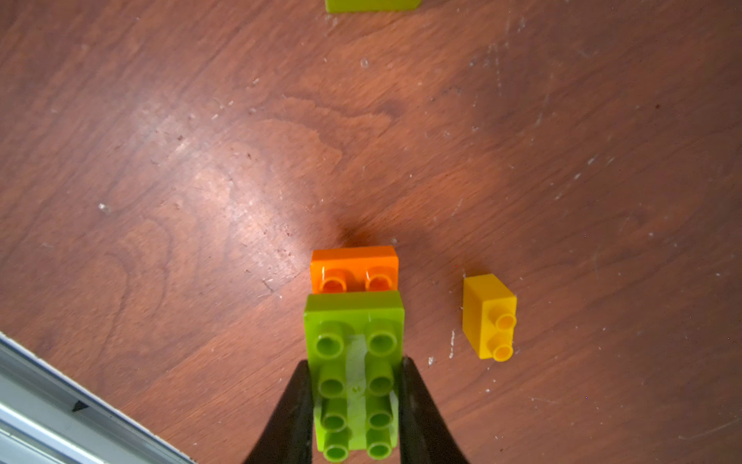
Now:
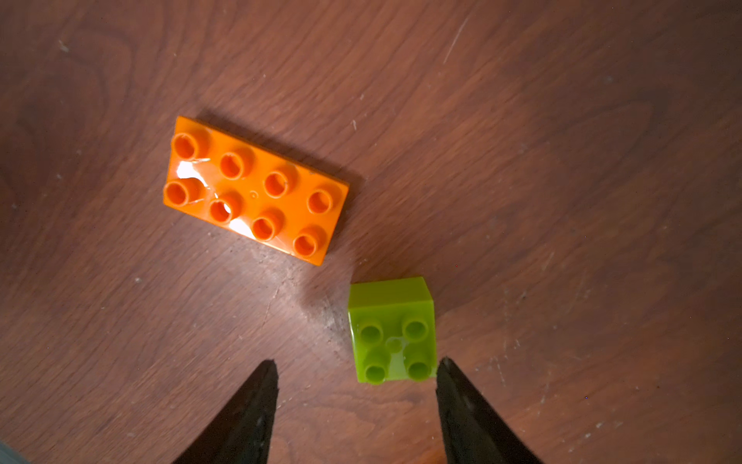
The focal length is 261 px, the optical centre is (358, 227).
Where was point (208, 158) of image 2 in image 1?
out of view
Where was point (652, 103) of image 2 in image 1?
out of view
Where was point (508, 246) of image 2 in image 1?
out of view
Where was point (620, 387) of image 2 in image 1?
[624, 106]
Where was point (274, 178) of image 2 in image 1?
out of view
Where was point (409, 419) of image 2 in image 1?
[386, 144]
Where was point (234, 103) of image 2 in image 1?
out of view
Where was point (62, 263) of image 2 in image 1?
out of view
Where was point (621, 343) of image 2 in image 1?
[636, 34]
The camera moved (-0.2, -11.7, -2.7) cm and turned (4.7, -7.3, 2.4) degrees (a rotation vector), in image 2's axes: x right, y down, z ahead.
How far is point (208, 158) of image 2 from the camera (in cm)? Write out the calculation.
In image 1: out of view, so can't triangulate
Depth ≈ 9.5 cm
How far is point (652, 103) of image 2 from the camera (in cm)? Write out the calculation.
In image 1: out of view, so can't triangulate
Depth ≈ 9.5 cm
